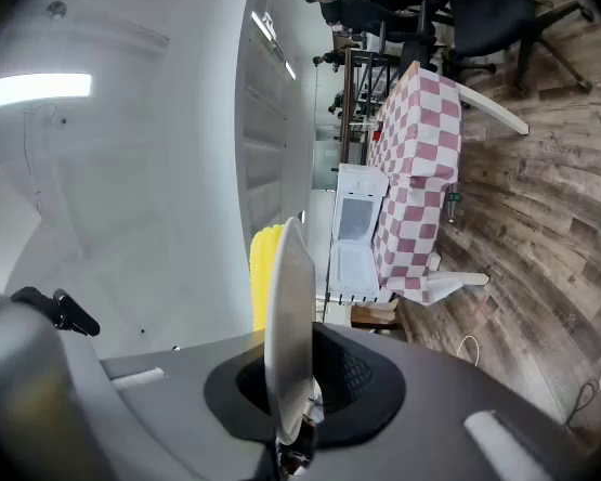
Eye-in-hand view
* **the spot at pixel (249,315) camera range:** 291.8 cm
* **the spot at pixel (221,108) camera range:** 146.3 cm
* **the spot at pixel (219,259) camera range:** 240.9 cm
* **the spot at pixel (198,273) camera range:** 265.1 cm
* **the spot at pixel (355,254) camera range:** 91.4 cm
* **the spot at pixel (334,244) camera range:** 97.5 cm
